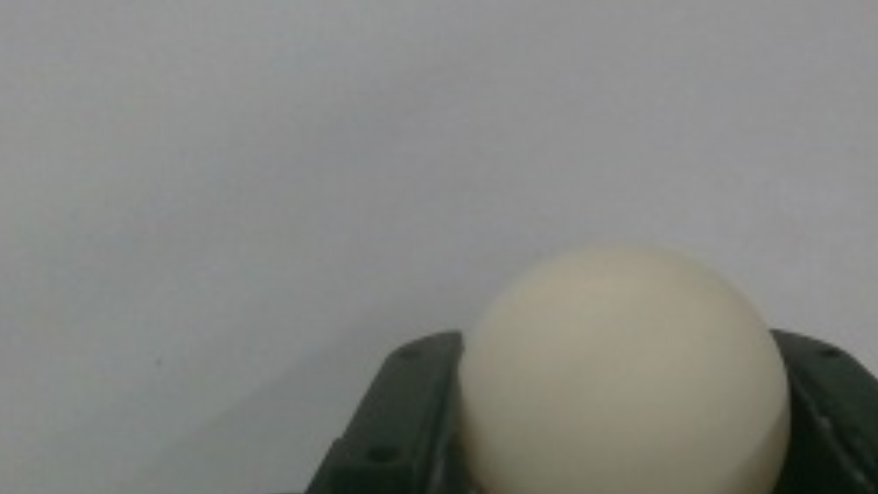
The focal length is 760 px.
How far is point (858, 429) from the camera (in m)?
0.073
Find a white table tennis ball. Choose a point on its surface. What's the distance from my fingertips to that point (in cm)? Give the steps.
Where the fingertips would meet: at (603, 397), depth ≈ 11.4 cm
White table tennis ball: at (624, 373), depth ≈ 7.0 cm
Forward = object depth - fingertip depth = 7.0 - 11.4 = -4.4 cm
Right of the fingertips ≈ -0.2 cm
Down from the fingertips ≈ -0.5 cm
Distance = √(forward² + right² + down²) = √((-4.4)² + (-0.2)² + (-0.5)²) = 4.4 cm
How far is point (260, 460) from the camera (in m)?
0.118
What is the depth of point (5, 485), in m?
0.113
